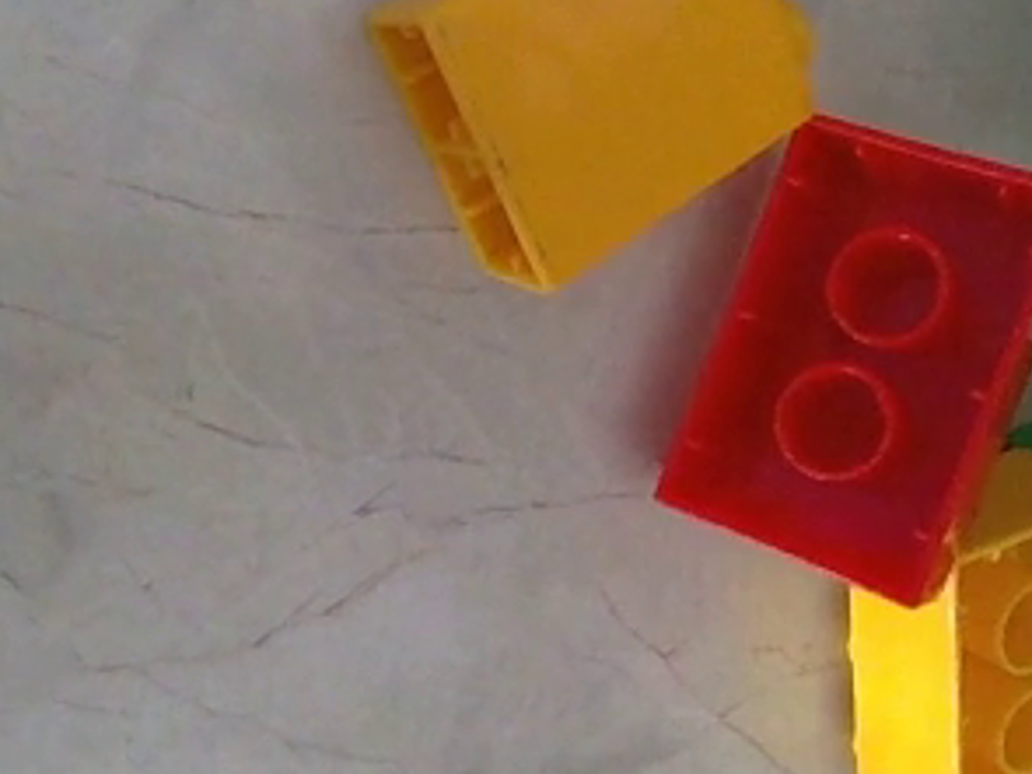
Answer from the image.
Stitching this image onto the right end of a panorama, would the orange-yellow brick at column 988, row 691 sit nearer the stitch line than the far edge? no
Which way should the camera pan to bring the orange-yellow brick at column 988, row 691 to the centre of the view, left or right? right
